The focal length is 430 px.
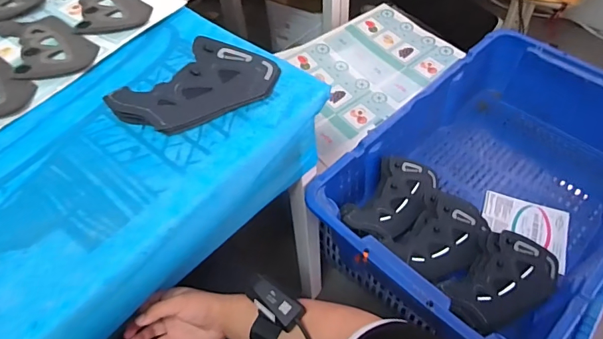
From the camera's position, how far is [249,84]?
578 mm

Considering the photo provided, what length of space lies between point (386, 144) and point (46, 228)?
0.60 metres

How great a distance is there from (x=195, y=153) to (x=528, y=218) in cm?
69.7

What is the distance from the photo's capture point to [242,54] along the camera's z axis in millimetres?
605

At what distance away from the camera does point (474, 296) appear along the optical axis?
0.69m

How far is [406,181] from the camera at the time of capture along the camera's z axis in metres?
0.83

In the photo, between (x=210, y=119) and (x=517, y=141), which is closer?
(x=210, y=119)

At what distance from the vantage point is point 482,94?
1095 mm

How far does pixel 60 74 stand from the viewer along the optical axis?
634 millimetres

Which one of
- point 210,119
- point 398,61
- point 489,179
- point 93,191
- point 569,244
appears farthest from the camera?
point 398,61

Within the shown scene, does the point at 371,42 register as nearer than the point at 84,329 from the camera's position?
No

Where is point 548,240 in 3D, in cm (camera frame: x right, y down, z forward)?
(49.2, 14.2, 84.9)

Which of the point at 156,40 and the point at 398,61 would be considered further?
the point at 398,61

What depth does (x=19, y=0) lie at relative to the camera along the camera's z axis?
0.77 meters

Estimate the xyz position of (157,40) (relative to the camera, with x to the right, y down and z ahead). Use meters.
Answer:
(-0.230, -0.206, 0.679)

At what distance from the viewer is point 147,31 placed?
0.69 metres

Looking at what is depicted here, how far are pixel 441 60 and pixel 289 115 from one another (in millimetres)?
777

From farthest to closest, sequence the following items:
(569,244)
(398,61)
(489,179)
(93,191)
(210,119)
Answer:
(398,61) → (489,179) → (569,244) → (210,119) → (93,191)

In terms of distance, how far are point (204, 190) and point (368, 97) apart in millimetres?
713

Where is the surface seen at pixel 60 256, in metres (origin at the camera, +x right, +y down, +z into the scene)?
(-0.256, 0.092, 0.452)

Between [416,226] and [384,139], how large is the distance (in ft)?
0.59

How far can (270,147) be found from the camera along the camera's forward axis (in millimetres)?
532

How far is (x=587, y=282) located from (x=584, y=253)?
21.3cm
